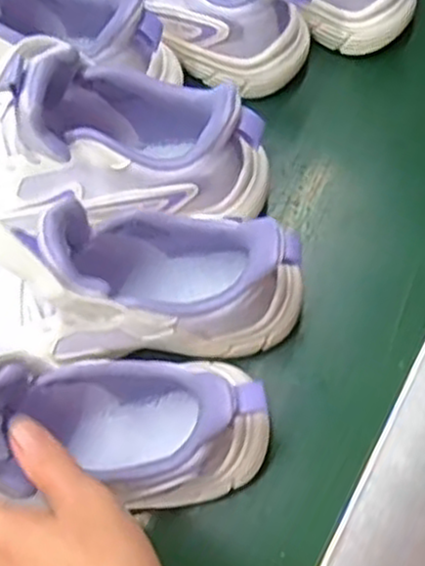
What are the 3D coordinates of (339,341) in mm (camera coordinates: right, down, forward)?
(85, 40, 500)

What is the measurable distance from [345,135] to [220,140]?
150 millimetres

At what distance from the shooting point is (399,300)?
1.695ft

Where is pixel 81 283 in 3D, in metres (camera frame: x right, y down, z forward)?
(-0.066, 0.001, 0.390)

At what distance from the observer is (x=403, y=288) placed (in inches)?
20.57

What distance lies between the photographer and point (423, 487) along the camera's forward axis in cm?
43.4

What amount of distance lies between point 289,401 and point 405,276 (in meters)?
0.124

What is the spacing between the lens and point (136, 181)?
453 millimetres

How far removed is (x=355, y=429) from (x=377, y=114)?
9.28 inches

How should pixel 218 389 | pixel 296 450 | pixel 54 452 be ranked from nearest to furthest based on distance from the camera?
pixel 54 452, pixel 218 389, pixel 296 450

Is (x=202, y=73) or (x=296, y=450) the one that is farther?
(x=202, y=73)

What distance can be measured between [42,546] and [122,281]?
21.2 cm

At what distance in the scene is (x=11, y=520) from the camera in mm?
321

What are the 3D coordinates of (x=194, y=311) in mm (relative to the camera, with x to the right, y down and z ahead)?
(-9, 16, 417)

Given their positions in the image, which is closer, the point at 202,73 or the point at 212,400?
the point at 212,400

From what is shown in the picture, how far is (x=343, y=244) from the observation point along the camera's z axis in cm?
52.4

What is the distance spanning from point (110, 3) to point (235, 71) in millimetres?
96

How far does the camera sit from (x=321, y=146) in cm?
55.0

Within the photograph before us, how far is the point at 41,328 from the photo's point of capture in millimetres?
440

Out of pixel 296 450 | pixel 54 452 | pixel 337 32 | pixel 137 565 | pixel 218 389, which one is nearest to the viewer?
pixel 137 565

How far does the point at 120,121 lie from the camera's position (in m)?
0.511

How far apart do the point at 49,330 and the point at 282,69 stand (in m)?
0.251
